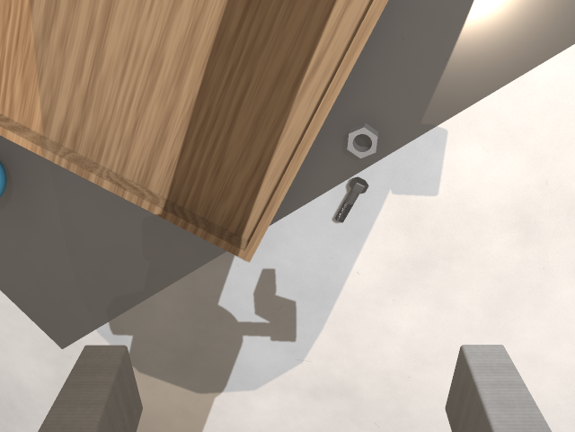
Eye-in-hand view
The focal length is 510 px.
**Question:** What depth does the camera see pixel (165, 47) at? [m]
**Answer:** 0.286 meters

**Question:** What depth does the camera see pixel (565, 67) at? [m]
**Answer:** 0.253 meters

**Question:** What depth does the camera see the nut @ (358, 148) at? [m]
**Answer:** 0.289 meters

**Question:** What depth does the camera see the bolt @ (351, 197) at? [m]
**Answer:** 0.301 meters

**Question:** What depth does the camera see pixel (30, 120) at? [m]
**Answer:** 0.326 meters

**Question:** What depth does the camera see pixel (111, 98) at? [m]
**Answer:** 0.307 meters

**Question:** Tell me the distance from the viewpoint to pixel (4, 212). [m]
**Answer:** 0.371 meters

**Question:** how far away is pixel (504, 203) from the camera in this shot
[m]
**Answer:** 0.292 meters

